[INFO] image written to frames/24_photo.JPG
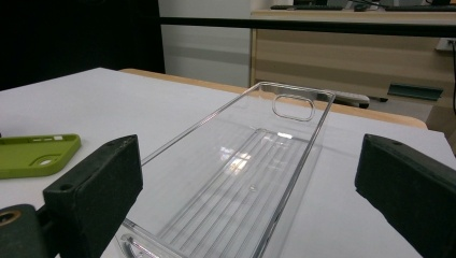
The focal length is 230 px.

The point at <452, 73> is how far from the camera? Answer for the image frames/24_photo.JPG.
Approximately 107.5 cm.
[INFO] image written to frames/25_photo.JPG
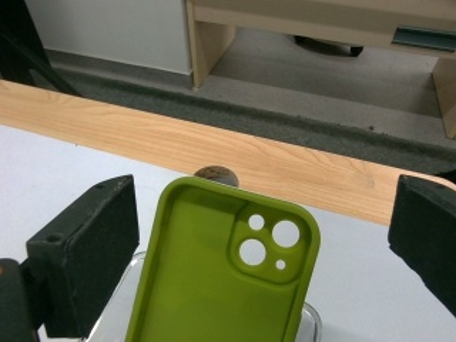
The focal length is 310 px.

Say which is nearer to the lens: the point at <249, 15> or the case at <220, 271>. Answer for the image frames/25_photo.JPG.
The case at <220, 271> is nearer.
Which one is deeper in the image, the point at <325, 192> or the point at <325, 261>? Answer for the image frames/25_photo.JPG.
The point at <325, 192> is the farther one.
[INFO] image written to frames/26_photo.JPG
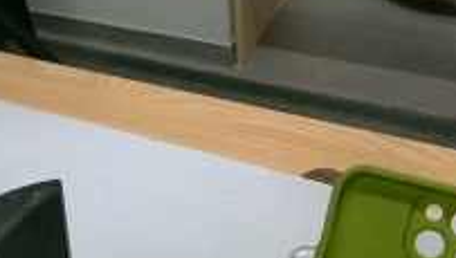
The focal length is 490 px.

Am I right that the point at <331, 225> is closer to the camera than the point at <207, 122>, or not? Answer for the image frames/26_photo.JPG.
yes
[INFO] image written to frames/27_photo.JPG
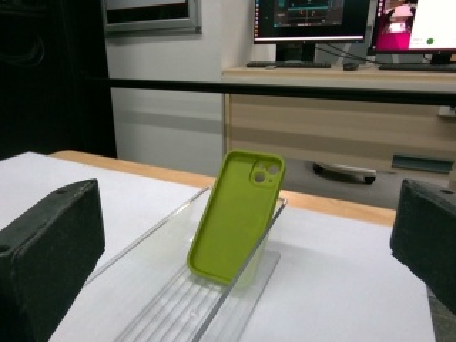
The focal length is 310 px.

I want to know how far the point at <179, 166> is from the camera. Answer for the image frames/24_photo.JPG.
I'd estimate 20.3 cm.
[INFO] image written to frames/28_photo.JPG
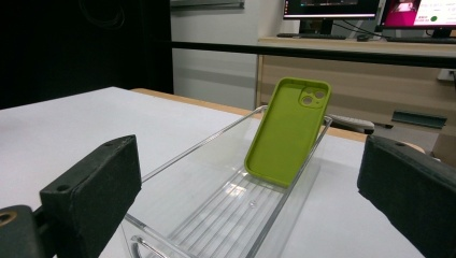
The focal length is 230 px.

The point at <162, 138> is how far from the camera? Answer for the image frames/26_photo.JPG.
It's about 45.2 cm away.
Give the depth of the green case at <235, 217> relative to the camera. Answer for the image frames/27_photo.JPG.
About 34.4 cm from the camera.
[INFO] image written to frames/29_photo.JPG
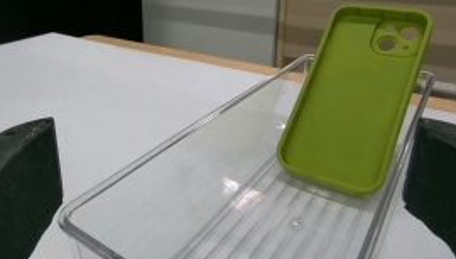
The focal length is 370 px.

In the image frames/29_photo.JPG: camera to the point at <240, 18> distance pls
Depth: 159.5 cm.
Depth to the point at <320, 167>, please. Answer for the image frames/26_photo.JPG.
Somewhere near 40.9 cm.
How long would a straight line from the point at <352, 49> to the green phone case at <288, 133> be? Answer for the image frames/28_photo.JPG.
It comes to 114.5 cm.
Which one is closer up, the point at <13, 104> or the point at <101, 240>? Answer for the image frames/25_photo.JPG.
Closer: the point at <101, 240>
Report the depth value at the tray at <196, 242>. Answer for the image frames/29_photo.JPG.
About 21.8 cm.
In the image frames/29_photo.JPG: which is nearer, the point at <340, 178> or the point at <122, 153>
The point at <340, 178> is in front.
